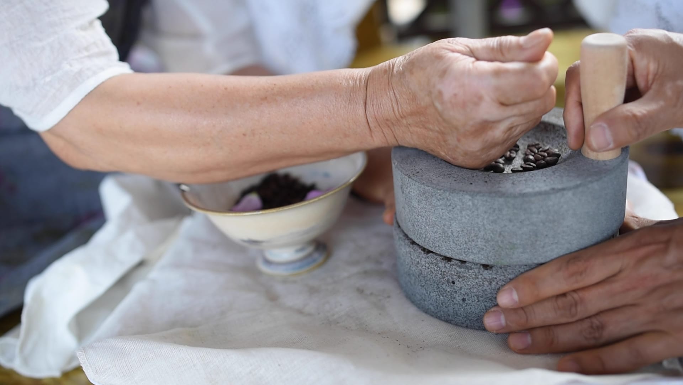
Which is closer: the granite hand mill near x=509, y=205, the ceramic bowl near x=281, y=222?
The granite hand mill
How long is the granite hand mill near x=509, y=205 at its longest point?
Roughly 19.1 cm
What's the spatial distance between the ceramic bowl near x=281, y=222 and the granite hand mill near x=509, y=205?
Roughly 17.7 cm
